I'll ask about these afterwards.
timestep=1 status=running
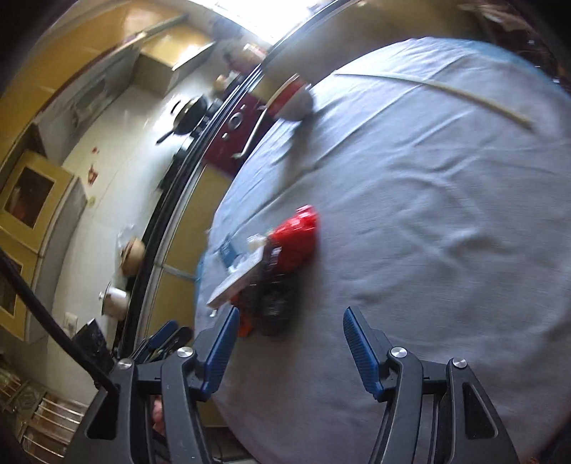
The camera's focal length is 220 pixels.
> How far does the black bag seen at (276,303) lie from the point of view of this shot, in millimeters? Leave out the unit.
235
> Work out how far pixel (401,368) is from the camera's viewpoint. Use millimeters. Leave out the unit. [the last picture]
64
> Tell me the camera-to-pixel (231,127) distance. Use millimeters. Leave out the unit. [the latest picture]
873
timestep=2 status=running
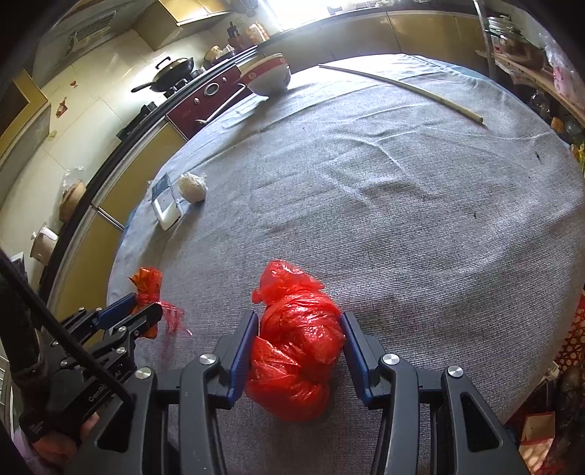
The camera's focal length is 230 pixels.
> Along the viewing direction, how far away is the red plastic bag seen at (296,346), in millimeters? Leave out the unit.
89
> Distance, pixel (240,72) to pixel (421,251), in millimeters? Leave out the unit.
1343
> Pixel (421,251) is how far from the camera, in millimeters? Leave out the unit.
132
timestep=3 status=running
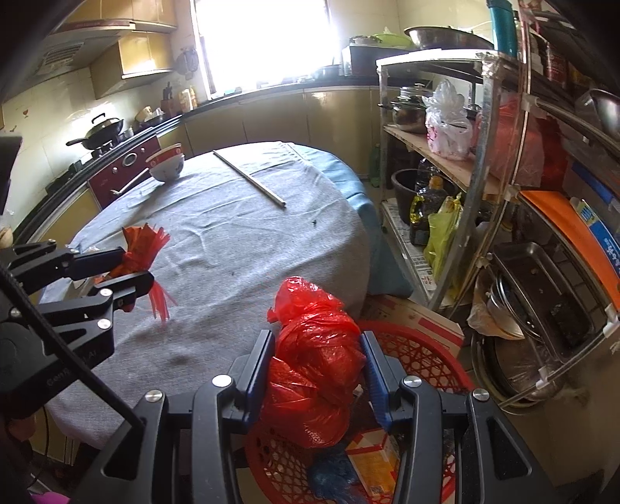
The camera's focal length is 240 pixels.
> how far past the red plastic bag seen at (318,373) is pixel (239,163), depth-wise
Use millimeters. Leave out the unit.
464
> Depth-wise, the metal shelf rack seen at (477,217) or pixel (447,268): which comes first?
metal shelf rack seen at (477,217)
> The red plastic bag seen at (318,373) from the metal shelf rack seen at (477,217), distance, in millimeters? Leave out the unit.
547
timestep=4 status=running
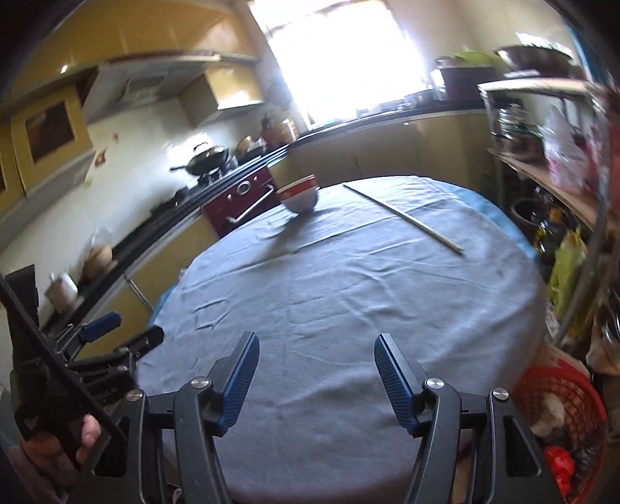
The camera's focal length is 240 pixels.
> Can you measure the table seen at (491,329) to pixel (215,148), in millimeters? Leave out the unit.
1542
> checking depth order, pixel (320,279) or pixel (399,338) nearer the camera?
pixel (399,338)
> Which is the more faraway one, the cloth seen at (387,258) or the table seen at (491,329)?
cloth
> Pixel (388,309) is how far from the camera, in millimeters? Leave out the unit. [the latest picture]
298
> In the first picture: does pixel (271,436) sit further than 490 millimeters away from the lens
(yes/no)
No
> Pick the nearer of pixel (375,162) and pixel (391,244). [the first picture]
pixel (391,244)
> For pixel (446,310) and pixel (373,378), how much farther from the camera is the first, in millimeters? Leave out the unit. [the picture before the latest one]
564
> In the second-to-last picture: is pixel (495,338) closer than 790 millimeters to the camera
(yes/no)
Yes
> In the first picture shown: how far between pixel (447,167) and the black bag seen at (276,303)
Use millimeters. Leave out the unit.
234
